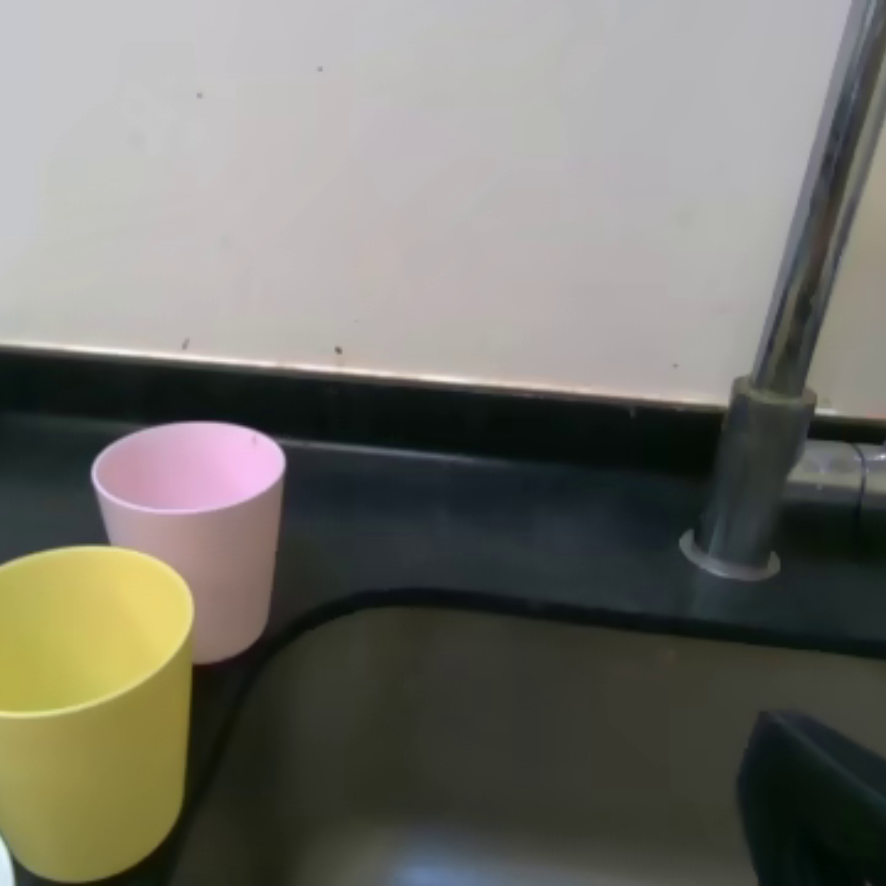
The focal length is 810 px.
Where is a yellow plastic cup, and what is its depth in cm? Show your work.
Position in the image: (55, 641)
Endpoints: (21, 558), (157, 843)
Apparent span = √((157 − 21)² + (843 − 558)²) = 316 px
Actual span ≈ 9.9 cm
Depth = focal length × actual span / apparent span = 810 × 9.9 / 316 = 25.4 cm
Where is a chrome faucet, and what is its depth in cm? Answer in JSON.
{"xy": [778, 466], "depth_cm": 36.9}
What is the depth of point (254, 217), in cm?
47.3
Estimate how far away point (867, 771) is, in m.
0.077
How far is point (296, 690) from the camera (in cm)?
34.8
